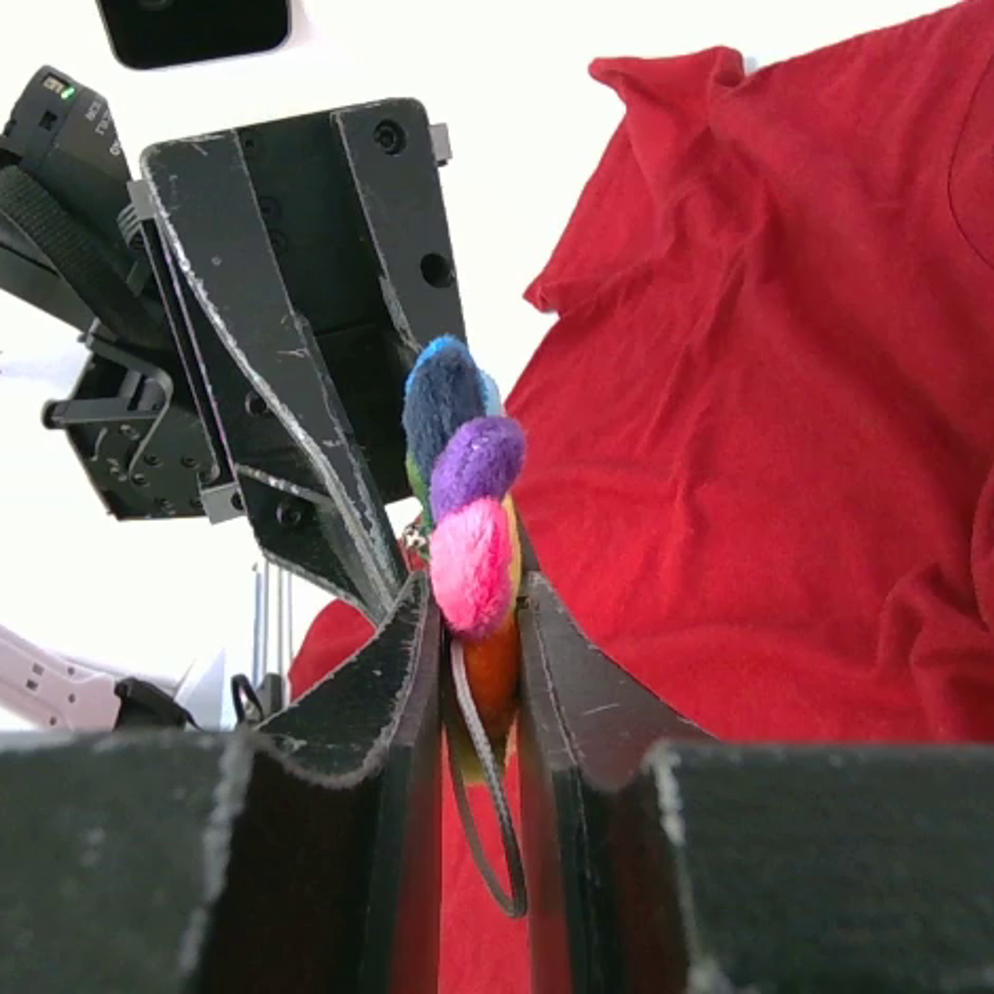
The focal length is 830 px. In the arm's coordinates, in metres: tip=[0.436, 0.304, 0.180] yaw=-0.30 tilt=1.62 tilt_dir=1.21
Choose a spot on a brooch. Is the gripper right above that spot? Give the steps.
Brooch: pixel (476, 519)
Where the gripper would land: (941, 800)
Gap right in the picture ≈ 0.028 m (measured in the arm's xy plane; from this camera angle, the point appears left of the landing spot)
Gap up in the picture ≈ -0.015 m (measured in the arm's xy plane; from this camera angle, the point appears above the landing spot)
Picture right, in the arm's axes = (cos(yaw), sin(yaw)) = (cos(-0.30), sin(-0.30)) = (0.955, -0.296)
Picture up, in the arm's axes = (-sin(yaw), cos(yaw)) = (0.296, 0.955)
Move = gap right × picture right + gap up × picture up = 0.028 × (0.955, -0.296) + (-0.015) × (0.296, 0.955) = (0.022, -0.023) m
Target = tip + move = (0.436, 0.304) + (0.022, -0.023) = (0.458, 0.281) m
Length of the move = √(0.022² + (-0.023)²) = 0.032 m
Lined up (within 0.02 m)? 0.032 ≥ 0.02, so no
